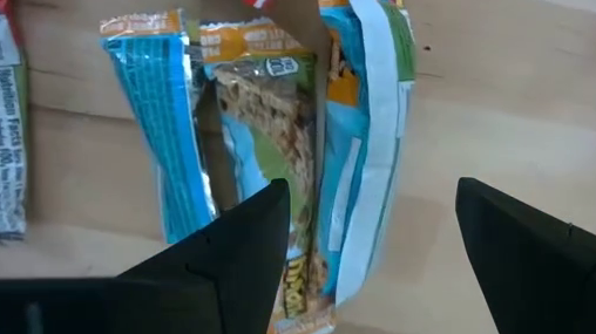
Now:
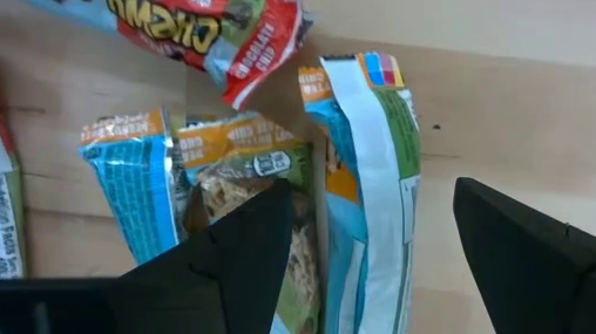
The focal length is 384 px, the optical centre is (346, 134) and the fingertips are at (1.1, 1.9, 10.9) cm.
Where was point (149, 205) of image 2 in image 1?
[168, 95]
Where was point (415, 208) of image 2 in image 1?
[407, 109]
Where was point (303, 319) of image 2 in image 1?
[301, 208]
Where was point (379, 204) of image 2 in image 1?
[379, 98]
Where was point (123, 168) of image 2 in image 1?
[144, 59]
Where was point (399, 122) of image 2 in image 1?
[400, 33]
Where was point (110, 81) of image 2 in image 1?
out of view
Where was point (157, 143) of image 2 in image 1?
[175, 40]
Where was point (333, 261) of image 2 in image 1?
[329, 160]
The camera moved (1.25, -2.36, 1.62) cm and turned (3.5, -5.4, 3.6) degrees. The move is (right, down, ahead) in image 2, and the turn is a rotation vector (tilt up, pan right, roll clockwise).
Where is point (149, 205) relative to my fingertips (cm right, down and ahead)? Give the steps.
Match in image 1: (168, 95)
Lens distortion: small
Corrected for the turn = (168, 95) rotated by (-3.5, 5.4, -3.6) degrees = (209, 129)
Disparity in y = 129 - 205 = -76 px
Pixels from centre = 129 - 134 = -5 px
Depth = (focal length × move down - pixels from centre × move ahead) / disparity = (384 × (-2.36) - (-5) × 1.62) / (-76) = (-906.24 - (-8.1)) / (-76) = -898.14 / (-76) = 11.8 cm
Right of the camera = (x - centre x) × depth / focal length = (149 - 346) × 11.8 / 384 = -6.1 cm
Down from the camera = (y - centre y) × depth / focal length = (205 - 134) × 11.8 / 384 = 2.2 cm
Offset = (right, down, depth) - fingertips = (-6.1, 2.2, 11.8) - (1.1, 1.9, 10.9) = (-7.2, 0.3, 0.9) cm
Between the fingers? no
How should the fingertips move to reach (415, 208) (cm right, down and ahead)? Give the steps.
Match in image 1: (407, 109)
Lens distortion: small
Corrected for the turn = (407, 109) rotated by (-3.5, 5.4, -3.6) degrees = (444, 127)
Disparity in y = 127 - 208 = -81 px
Pixels from centre = 127 - 134 = -7 px
Depth = (focal length × move down - pixels from centre × move ahead) / disparity = (384 × (-2.36) - (-7) × 1.62) / (-81) = (-906.24 - (-11.34)) / (-81) = -894.9 / (-81) = 11.0 cm
Right of the camera = (x - centre x) × depth / focal length = (415 - 346) × 11.0 / 384 = 2.0 cm
Down from the camera = (y - centre y) × depth / focal length = (208 - 134) × 11.0 / 384 = 2.1 cm
Offset = (right, down, depth) - fingertips = (2.0, 2.1, 11.0) - (1.1, 1.9, 10.9) = (0.9, 0.2, 0.1) cm
Between the fingers? yes
